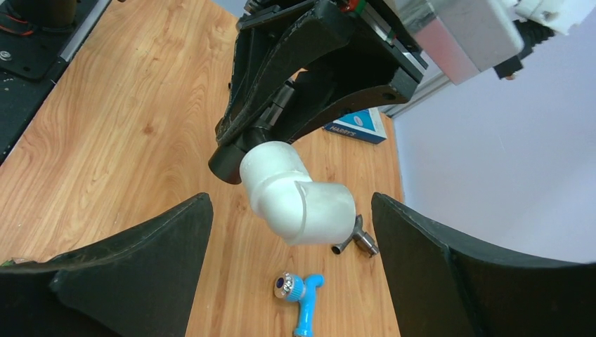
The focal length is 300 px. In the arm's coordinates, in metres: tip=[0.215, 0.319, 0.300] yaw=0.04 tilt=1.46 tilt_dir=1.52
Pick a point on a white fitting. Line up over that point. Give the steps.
White fitting: at (305, 207)
Where the gripper would land: (282, 203)
Error right in the image: about 0.007 m
Error up in the image: about -0.004 m
Image right, in the arm's axes = (cos(yaw), sin(yaw)) = (cos(0.04), sin(0.04)) = (0.999, 0.040)
Image up, in the arm's axes = (-sin(yaw), cos(yaw)) = (-0.040, 0.999)
Move = error right * image right + error up * image up = 0.007 * (0.999, 0.040) + (-0.004) * (-0.040, 0.999) = (0.007, -0.004) m
Goal = tip + move = (0.215, 0.319) + (0.007, -0.004) = (0.222, 0.315) m
Distance to move = sqrt(0.007^2 + (-0.004)^2) = 0.008 m
Lined up before moving (within 0.02 m)? 0.008 < 0.02, so yes
